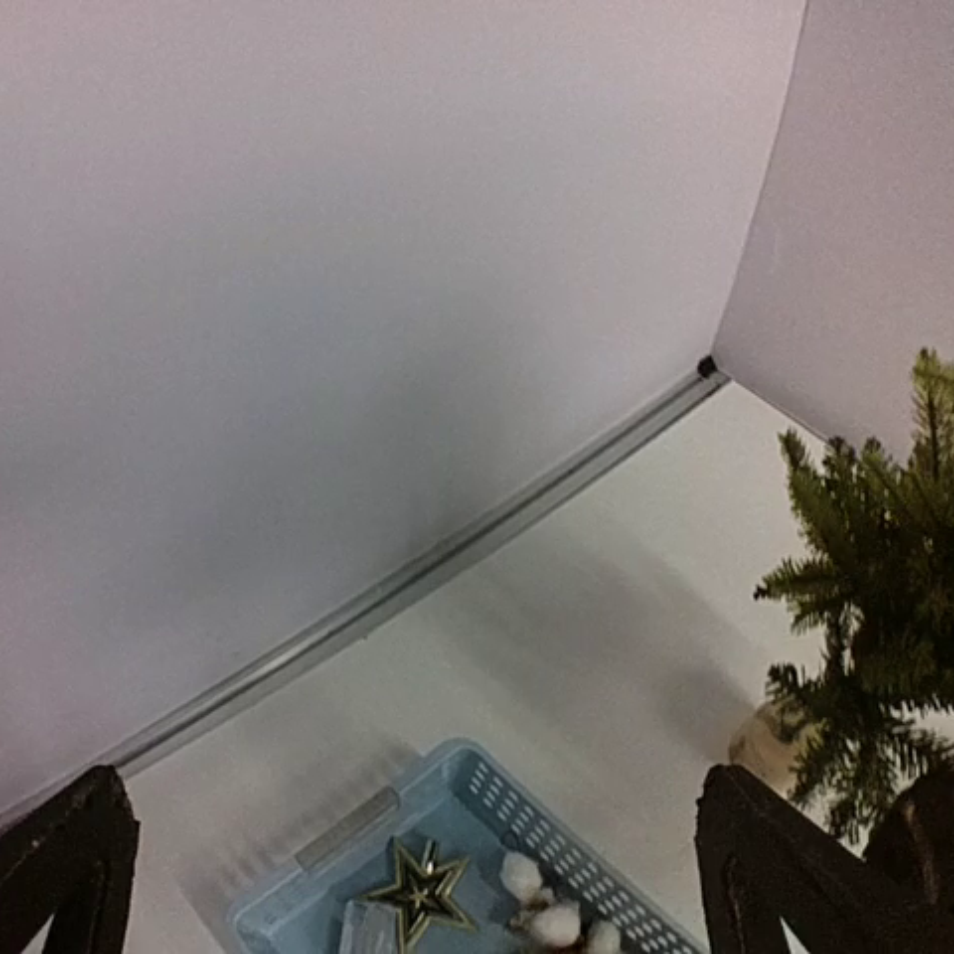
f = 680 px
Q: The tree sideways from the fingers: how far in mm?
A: Measured sideways from the fingers, the position of the tree is 246 mm right.
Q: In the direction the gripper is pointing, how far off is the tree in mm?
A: Measured along the approach axis, the fingertips are short of the tree by 148 mm.
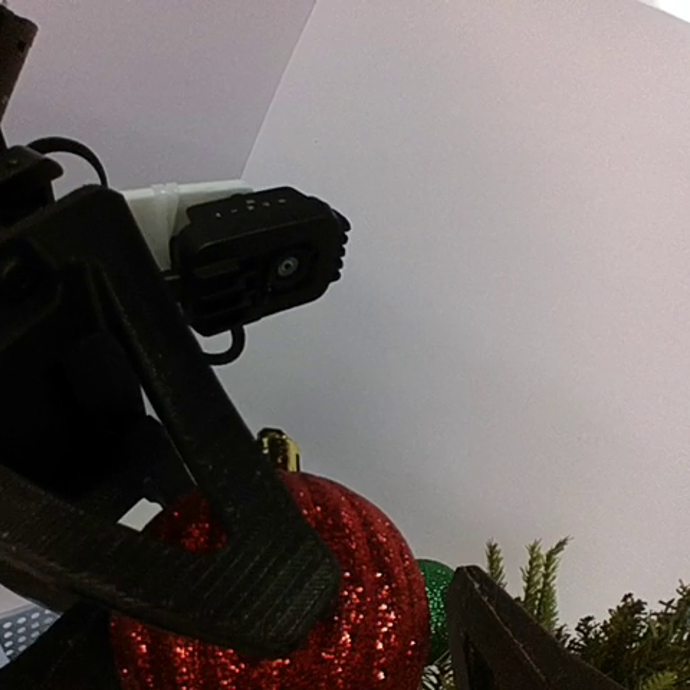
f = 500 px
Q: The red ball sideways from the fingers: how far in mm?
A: Measured sideways from the fingers, the position of the red ball is 15 mm right.
